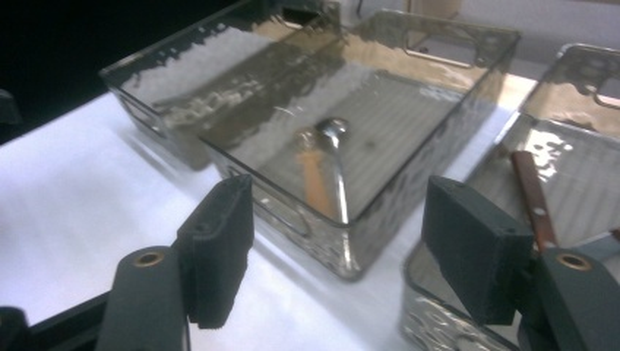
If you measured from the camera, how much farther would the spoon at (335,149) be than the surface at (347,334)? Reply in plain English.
Roughly 11.3 centimetres.
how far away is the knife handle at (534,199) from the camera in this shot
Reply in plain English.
Somewhere near 23.4 centimetres.
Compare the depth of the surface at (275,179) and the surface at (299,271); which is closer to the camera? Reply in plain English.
That would be the surface at (299,271).
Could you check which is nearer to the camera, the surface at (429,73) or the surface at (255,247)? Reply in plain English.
I'd say the surface at (255,247).
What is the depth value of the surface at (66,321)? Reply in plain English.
About 5.7 centimetres from the camera.
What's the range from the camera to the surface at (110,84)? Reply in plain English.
Roughly 34.8 centimetres from the viewpoint.
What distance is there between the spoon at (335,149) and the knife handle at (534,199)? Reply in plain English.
I'd say 17.1 centimetres.
